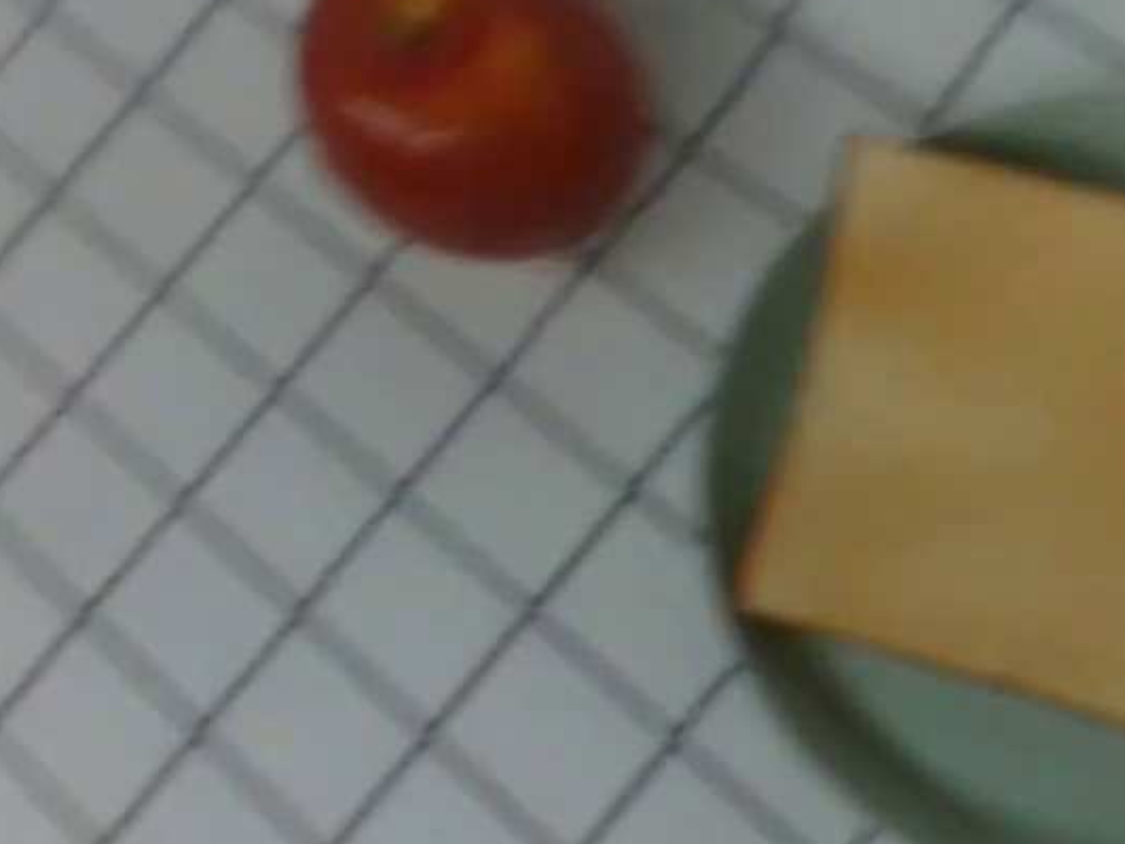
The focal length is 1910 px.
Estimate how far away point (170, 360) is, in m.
0.512
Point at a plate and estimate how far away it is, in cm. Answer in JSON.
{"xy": [1092, 819], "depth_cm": 38.7}
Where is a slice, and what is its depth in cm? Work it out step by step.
Location: (1016, 517)
Endpoints: (992, 680), (1116, 197)
Apparent size = √((1116 - 992)² + (680 - 197)²) = 499 px
Physical size ≈ 9.9 cm
Distance = focal length · physical size / apparent size = 1910 · 9.9 / 499 = 37.9 cm
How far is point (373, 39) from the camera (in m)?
0.409
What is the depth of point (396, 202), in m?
0.420
